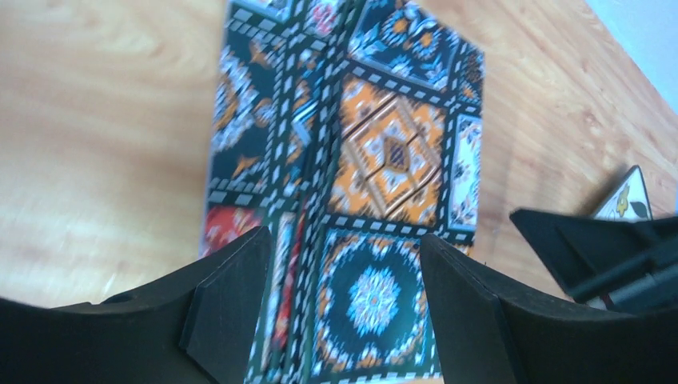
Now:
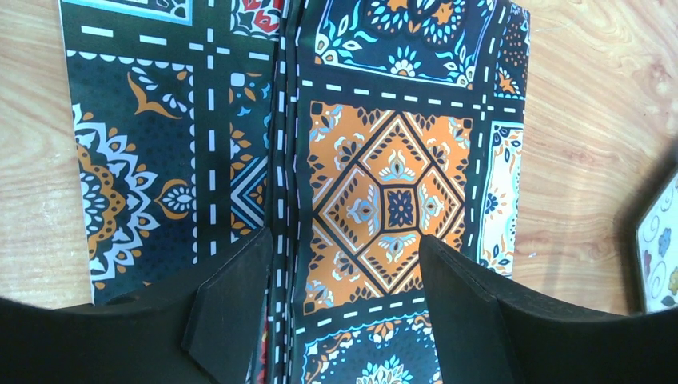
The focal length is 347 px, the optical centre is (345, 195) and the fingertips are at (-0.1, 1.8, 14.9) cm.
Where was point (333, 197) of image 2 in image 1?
[355, 134]
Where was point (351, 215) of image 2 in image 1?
[366, 147]
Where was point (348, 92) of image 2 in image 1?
[368, 75]
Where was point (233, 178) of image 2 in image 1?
[295, 110]
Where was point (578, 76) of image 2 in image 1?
[524, 106]
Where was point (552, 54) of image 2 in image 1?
[504, 86]
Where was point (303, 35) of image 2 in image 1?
[345, 37]
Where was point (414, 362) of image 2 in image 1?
[402, 279]
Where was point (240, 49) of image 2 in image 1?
[311, 36]
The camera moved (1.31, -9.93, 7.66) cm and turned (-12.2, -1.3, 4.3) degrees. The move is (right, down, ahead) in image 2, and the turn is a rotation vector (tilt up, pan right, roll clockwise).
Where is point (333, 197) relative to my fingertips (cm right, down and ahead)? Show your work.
Same point in image 1: (355, 134)
Lens distortion: small
Without the rotation = (355, 134) rotated by (12.2, 1.3, -4.3) degrees = (356, 53)
Shift in y = 53 - 197 = -144 px
Pixels from centre = 53 - 195 = -142 px
Depth = (focal length · move down - pixels from centre · move ahead) / shift = (347 · (-9.93) - (-142) · 7.66) / (-144) = (-3445.71 - (-1087.72)) / (-144) = -2357.99 / (-144) = 16.4 cm
Right of the camera = (x - centre x) · depth / focal length = (333 - 345) · 16.4 / 347 = -0.6 cm
Down from the camera = (y - centre y) · depth / focal length = (197 - 195) · 16.4 / 347 = 0.1 cm
Offset = (right, down, depth) - fingertips = (-0.6, 0.1, 16.4) - (-0.1, 1.8, 14.9) = (-0.5, -1.7, 1.5) cm
Would closing now pinch that exact spot? no
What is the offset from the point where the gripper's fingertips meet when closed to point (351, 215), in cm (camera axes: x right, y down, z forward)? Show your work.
Same point in image 1: (366, 147)
Lens distortion: small
Without the rotation = (366, 147) rotated by (12.2, 1.3, -4.3) degrees = (369, 66)
Shift in y = 66 - 215 = -149 px
Pixels from centre = 66 - 195 = -129 px
Depth = (focal length · move down - pixels from centre · move ahead) / shift = (347 · (-9.93) - (-129) · 7.66) / (-149) = (-3445.71 - (-988.14)) / (-149) = -2457.57 / (-149) = 16.5 cm
Right of the camera = (x - centre x) · depth / focal length = (351 - 345) · 16.5 / 347 = 0.3 cm
Down from the camera = (y - centre y) · depth / focal length = (215 - 195) · 16.5 / 347 = 1.0 cm
Offset = (right, down, depth) - fingertips = (0.3, 1.0, 16.5) - (-0.1, 1.8, 14.9) = (0.4, -0.8, 1.6) cm
Would closing now pinch that exact spot? no
